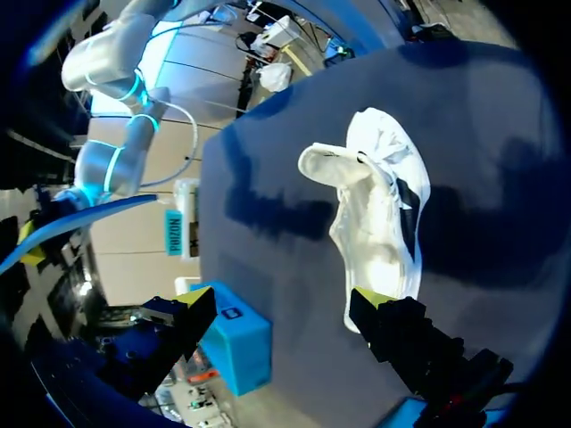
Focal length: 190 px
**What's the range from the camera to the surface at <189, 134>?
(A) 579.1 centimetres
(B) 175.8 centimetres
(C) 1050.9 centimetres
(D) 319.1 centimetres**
(B)

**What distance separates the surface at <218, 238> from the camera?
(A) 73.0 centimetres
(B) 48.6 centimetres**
(A)

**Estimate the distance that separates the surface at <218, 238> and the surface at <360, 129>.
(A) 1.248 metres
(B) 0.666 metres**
(B)

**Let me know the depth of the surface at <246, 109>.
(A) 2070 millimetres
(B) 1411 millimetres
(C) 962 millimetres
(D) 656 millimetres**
(A)

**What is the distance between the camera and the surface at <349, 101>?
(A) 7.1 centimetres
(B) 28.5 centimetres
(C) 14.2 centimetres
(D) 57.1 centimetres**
(B)

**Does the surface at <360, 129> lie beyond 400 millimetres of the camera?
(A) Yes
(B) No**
(B)

